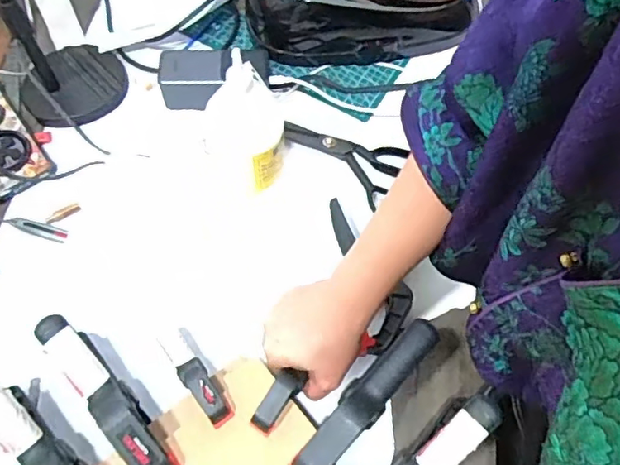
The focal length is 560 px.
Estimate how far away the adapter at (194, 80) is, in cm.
70.6
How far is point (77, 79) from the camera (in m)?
0.707
